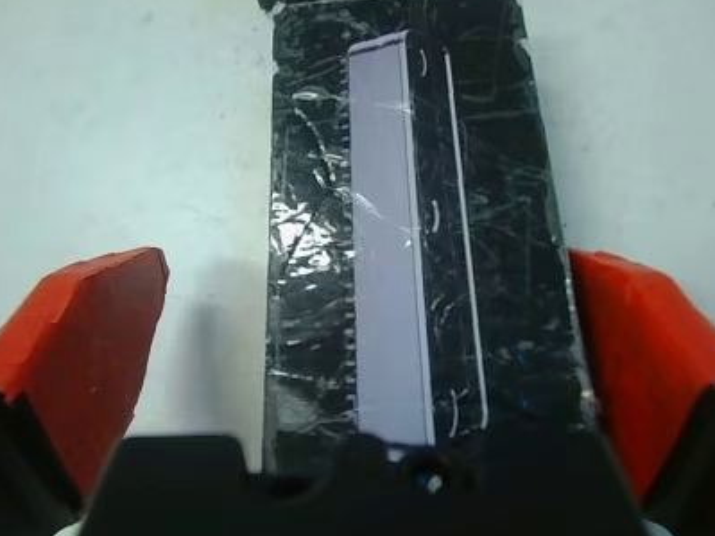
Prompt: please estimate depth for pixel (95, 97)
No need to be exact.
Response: About 7 inches.

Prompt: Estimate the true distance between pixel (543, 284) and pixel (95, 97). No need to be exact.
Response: About 6 inches.

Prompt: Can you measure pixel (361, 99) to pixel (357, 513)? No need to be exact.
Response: About 4 inches.

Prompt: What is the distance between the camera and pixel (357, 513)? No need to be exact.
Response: About 2 inches.

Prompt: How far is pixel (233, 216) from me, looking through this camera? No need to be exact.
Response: About 6 inches.

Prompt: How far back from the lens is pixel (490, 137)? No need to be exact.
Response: About 4 inches.

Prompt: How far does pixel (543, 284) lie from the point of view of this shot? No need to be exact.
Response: About 4 inches.

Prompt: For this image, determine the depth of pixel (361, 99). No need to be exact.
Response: About 5 inches.

